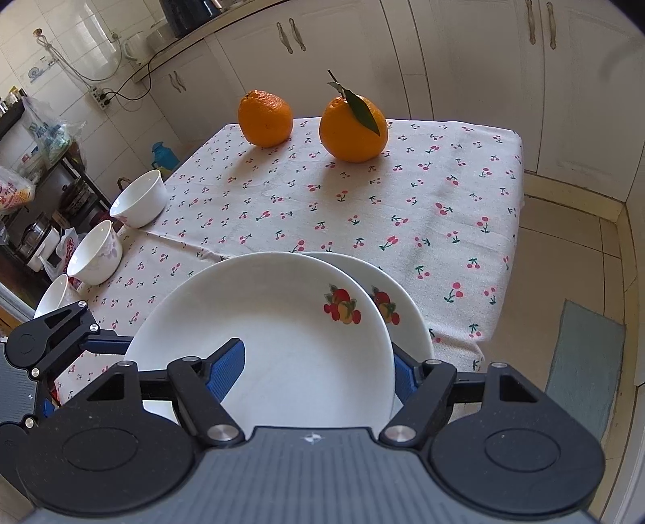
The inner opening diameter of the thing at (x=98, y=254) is 0.10 metres.
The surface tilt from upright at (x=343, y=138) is 7°.
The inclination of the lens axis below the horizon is 48°.
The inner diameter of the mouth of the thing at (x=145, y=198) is 0.10 metres.
